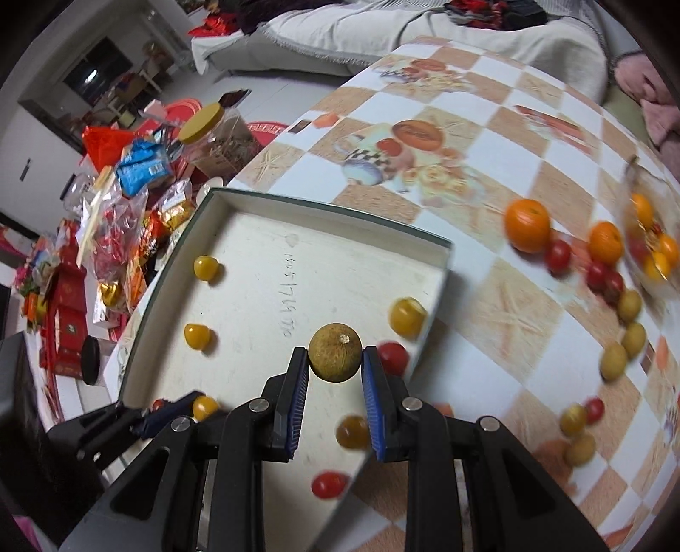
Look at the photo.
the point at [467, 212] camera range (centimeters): 17.3
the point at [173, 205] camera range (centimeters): 45.7
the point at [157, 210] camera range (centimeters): 46.3
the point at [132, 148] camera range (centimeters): 43.2
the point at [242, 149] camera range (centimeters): 46.7
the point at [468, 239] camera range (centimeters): 16.7
